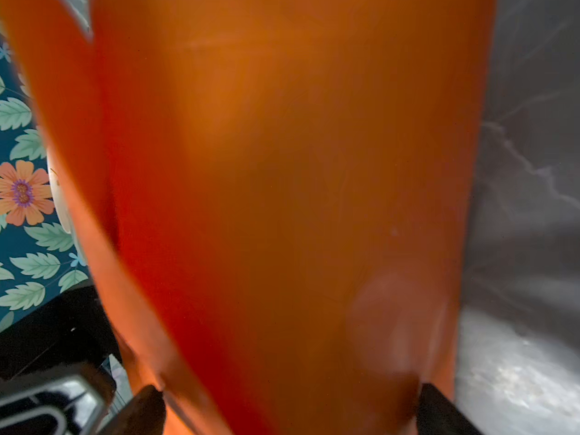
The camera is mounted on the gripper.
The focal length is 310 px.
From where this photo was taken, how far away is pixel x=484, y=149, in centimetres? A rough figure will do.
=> The depth is 11 cm.
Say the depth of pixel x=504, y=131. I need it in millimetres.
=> About 104 mm.
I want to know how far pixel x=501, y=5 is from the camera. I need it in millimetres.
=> It's about 101 mm away.
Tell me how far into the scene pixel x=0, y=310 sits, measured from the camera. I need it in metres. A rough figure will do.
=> The depth is 0.53 m.
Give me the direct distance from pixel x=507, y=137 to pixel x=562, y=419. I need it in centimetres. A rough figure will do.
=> About 9 cm.
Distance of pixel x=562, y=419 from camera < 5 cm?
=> no
